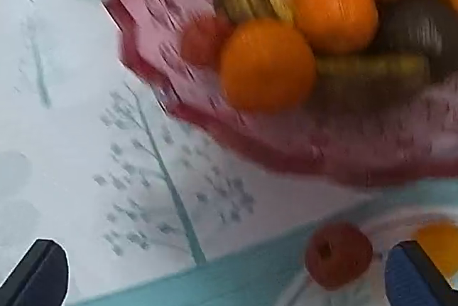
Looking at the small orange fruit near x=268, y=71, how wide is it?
4.6 cm
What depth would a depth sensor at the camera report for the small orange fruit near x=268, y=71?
19.7 cm
